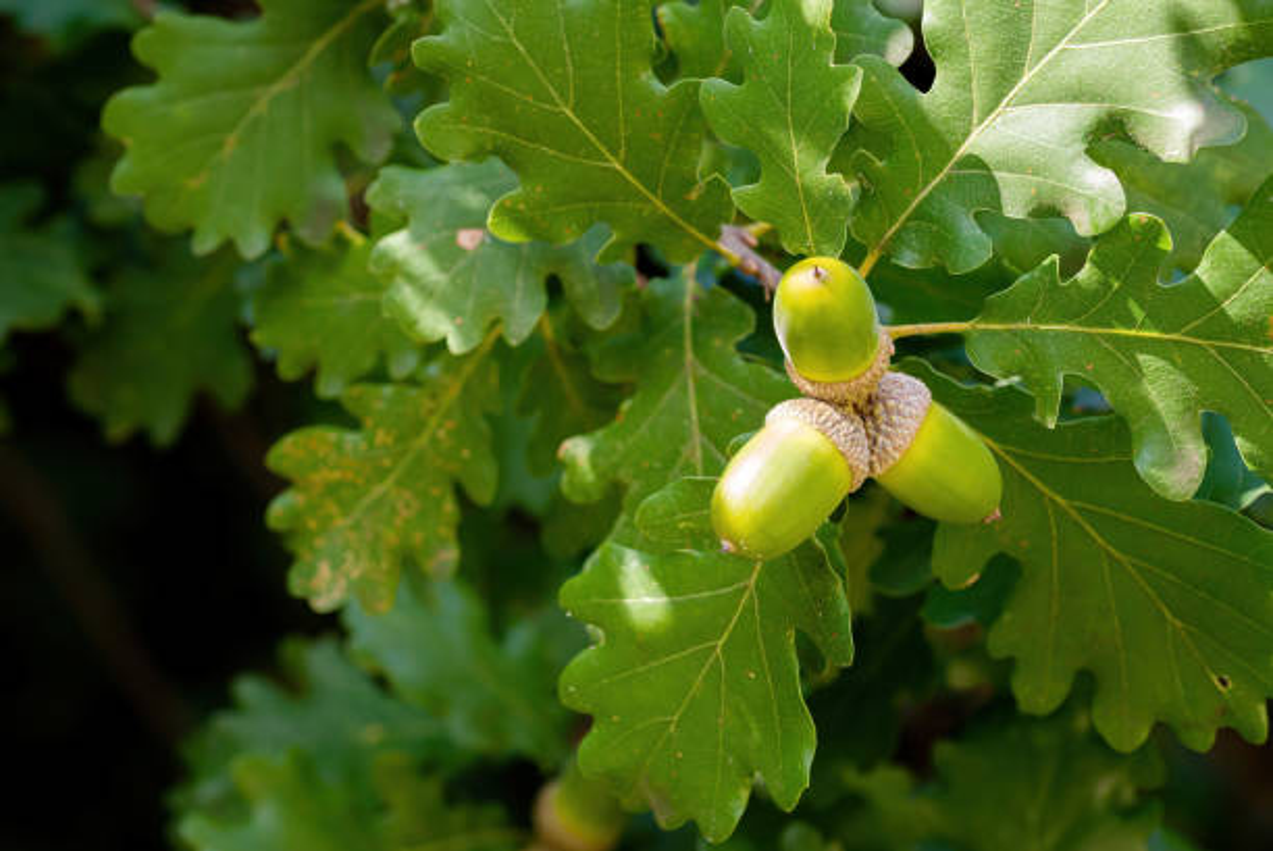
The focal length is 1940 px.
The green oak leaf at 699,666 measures 4.3 centimeters across.
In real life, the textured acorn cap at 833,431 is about 1.5 centimeters long.
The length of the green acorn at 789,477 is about 2.6 centimeters.
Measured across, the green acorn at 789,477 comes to 1.5 centimeters.
